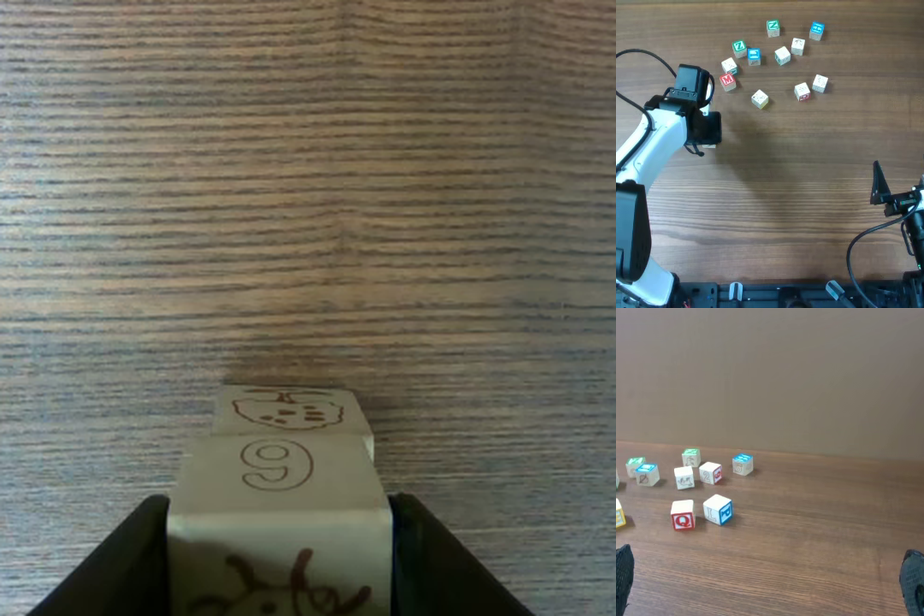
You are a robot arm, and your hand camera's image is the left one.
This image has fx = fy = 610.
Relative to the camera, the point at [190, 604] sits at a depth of 0.080 metres.
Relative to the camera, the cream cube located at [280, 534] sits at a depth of 0.080 metres.
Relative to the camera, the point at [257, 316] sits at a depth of 0.137 metres.
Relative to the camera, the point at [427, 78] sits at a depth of 0.131 metres.
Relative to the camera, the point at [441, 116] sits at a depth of 0.132 metres.
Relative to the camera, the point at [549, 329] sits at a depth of 0.142 metres.
